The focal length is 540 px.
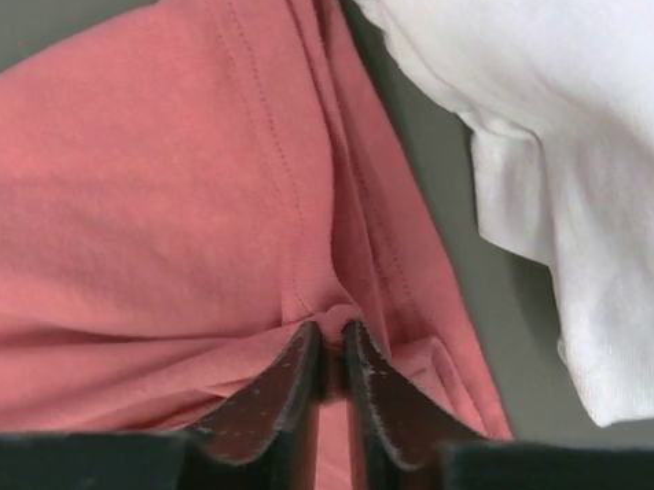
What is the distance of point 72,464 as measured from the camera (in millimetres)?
33

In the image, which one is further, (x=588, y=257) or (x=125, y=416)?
(x=125, y=416)

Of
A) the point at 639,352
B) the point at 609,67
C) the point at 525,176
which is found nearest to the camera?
the point at 609,67

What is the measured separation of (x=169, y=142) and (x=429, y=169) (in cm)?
7.8

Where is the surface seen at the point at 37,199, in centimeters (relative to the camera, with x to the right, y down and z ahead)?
(-9.3, -1.5, 17.6)

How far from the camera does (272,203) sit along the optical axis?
0.164 meters

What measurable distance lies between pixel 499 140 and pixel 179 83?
0.093m

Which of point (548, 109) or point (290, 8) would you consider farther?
point (290, 8)

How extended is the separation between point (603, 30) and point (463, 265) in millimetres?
78

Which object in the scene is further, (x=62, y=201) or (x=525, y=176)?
(x=62, y=201)

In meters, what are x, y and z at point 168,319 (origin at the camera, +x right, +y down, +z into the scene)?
(-0.051, 0.024, 0.174)

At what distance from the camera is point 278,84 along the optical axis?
0.154m

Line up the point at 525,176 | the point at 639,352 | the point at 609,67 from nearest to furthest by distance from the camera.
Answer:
the point at 609,67, the point at 639,352, the point at 525,176

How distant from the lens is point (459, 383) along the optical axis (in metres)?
0.162

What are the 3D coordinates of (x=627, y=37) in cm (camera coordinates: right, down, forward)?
(5.4, -3.7, 9.4)

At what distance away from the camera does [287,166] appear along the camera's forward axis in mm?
159

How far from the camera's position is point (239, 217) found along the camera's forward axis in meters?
0.167

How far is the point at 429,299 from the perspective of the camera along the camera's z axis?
0.160 m

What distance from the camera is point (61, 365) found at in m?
0.181

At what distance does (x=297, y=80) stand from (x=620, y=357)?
109mm

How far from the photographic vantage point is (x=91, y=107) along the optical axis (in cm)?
16.6

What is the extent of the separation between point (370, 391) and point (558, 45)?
72 millimetres

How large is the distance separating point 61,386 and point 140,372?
0.030 metres
